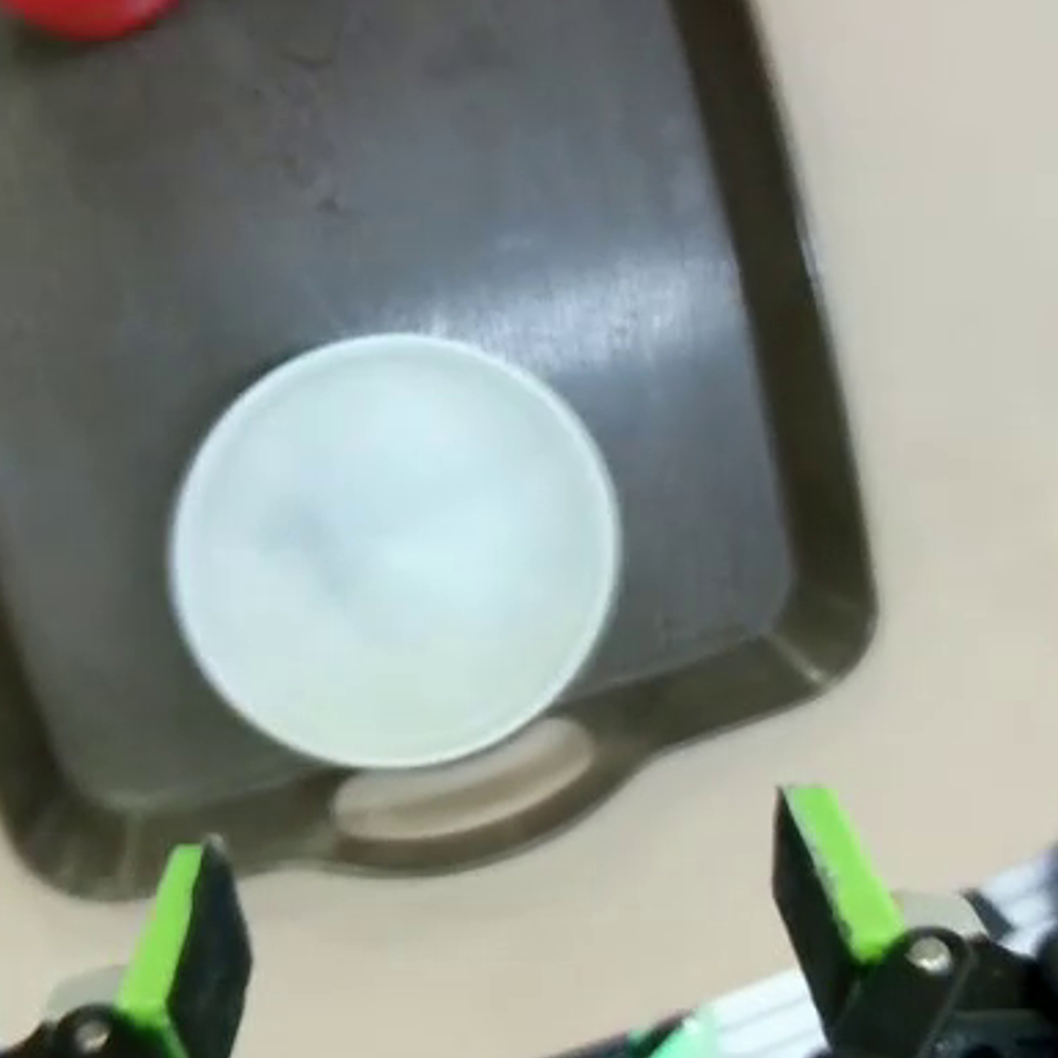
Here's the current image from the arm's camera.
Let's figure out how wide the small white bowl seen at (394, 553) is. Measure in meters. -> 0.114 meters
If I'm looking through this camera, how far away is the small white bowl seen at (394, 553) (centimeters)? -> 29.7 centimeters
